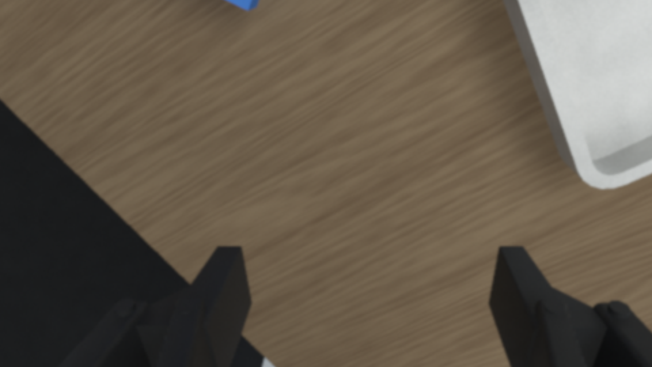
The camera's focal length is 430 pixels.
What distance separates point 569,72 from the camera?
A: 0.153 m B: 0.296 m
A: 0.153 m

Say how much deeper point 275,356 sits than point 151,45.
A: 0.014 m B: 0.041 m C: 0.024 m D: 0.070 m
D: 0.070 m

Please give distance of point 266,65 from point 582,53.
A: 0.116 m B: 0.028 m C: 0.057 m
A: 0.116 m

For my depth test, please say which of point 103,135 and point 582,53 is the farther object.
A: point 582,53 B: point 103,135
B: point 103,135

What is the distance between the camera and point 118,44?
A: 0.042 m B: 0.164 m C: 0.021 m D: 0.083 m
B: 0.164 m

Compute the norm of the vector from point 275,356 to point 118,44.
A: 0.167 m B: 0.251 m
A: 0.167 m

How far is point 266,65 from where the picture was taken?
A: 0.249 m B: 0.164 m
B: 0.164 m

